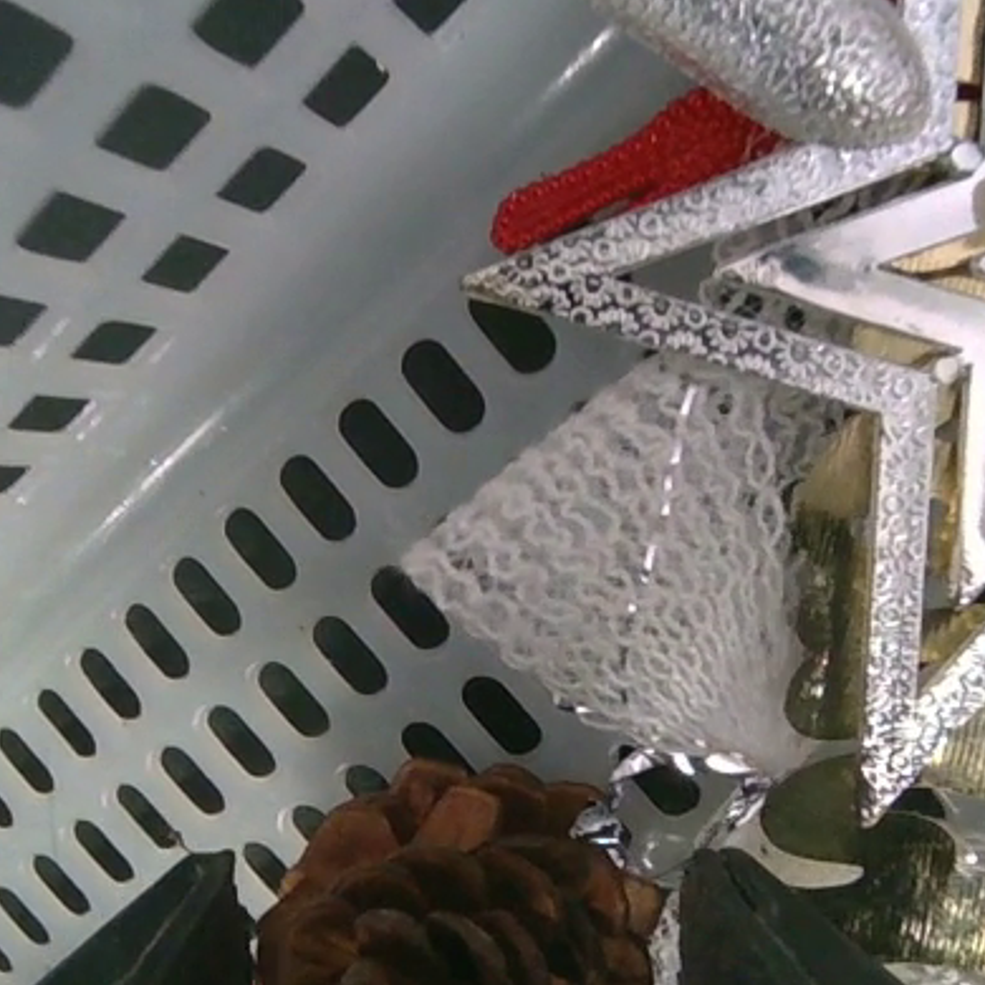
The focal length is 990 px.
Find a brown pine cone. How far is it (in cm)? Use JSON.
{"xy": [455, 973], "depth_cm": 8.3}
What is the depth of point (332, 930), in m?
0.085
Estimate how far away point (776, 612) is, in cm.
8.9
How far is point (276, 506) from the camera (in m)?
0.111
